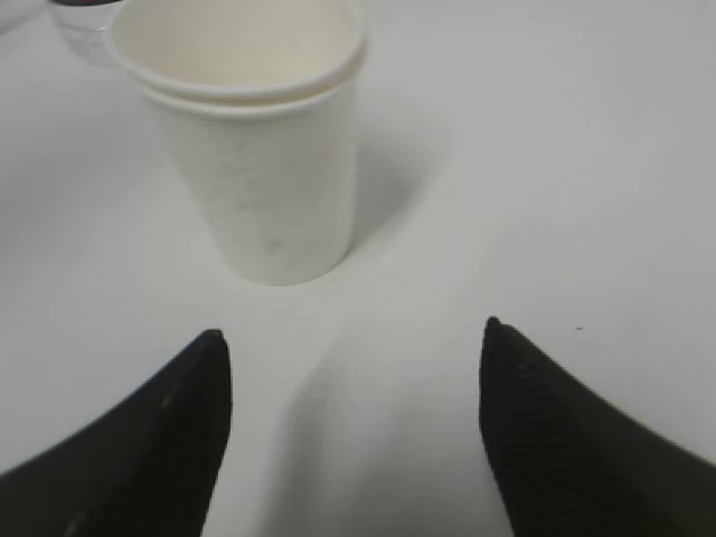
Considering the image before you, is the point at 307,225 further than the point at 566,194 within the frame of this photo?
No

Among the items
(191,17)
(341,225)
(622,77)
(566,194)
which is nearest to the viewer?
(191,17)

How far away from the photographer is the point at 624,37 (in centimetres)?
32.8

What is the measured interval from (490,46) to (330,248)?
0.195 m

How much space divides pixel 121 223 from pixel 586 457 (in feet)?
0.694

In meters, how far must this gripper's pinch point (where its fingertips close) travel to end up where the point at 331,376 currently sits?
0.062

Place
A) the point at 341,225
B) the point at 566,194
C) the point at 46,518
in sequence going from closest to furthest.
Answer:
the point at 46,518, the point at 341,225, the point at 566,194

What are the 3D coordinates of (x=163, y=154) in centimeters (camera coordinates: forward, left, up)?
(26.6, 9.5, 4.5)

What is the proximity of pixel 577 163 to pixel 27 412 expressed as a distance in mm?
235

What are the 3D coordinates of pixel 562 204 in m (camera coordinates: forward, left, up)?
(0.232, -0.085, 0.019)

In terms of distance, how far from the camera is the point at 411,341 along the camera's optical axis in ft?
0.617

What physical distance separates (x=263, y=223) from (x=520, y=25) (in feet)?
0.819

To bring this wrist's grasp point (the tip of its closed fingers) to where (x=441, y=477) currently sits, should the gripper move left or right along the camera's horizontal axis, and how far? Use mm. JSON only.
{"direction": "right", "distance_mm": 24}

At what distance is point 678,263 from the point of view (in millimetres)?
207

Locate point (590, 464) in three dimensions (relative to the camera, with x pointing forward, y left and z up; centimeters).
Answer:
(7.2, -3.0, -2.8)

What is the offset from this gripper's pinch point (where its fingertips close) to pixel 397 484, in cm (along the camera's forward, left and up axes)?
(3.5, -1.2, -4.1)

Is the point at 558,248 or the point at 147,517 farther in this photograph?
the point at 558,248

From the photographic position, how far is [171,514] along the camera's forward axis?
0.085 meters

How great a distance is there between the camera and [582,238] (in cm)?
21.8

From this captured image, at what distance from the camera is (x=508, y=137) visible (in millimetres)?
265

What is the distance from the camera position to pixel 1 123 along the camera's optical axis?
290 mm

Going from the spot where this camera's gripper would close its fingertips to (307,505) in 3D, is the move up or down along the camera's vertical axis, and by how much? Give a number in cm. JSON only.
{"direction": "down", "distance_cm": 4.6}

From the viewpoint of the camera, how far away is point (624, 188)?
237 millimetres

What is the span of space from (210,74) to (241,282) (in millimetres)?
76

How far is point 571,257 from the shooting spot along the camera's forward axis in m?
0.211

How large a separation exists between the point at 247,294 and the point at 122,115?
0.484 feet

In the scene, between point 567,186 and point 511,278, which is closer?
point 511,278
